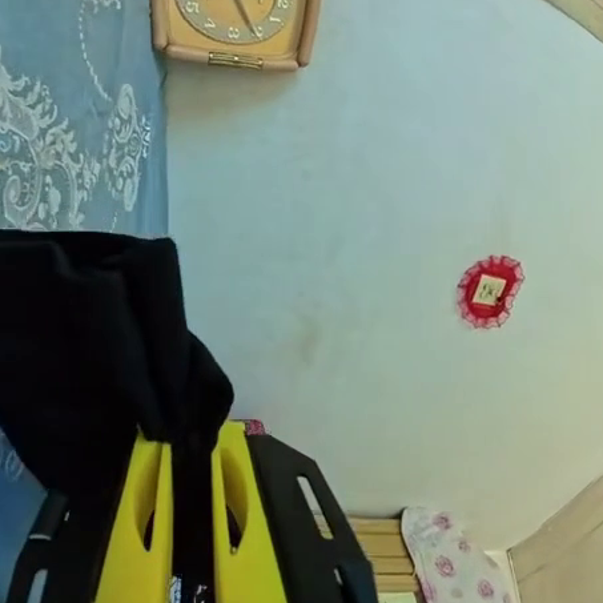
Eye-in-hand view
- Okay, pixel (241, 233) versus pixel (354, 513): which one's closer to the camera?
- Of pixel (241, 233) and pixel (354, 513), the lower depth value goes to pixel (241, 233).
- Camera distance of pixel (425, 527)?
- Along the camera's viewing axis, pixel (425, 527) is 197 centimetres out.
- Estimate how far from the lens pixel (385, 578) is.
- The depth of pixel (385, 578) is 168 centimetres.
